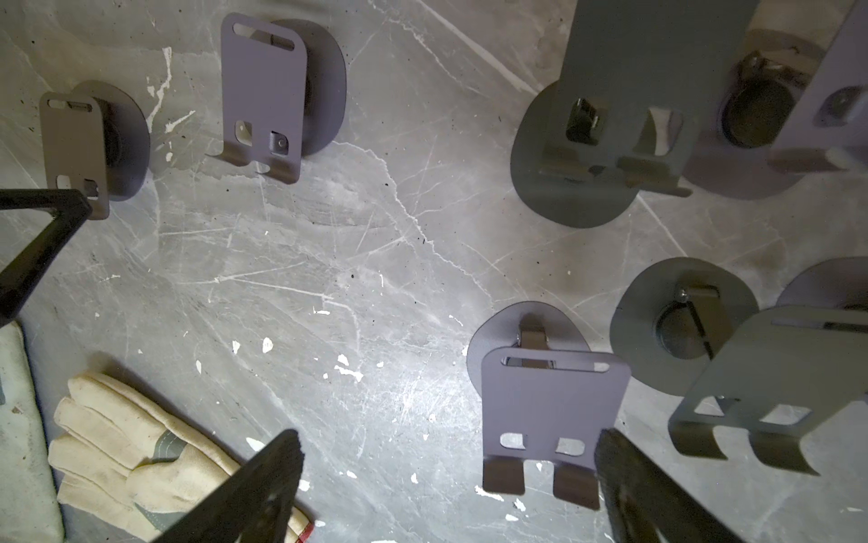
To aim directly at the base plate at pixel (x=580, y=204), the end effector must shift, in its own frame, up.
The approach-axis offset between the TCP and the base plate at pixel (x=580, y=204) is 13.4 centimetres.
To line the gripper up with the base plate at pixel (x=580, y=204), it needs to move 8.7 centimetres right.
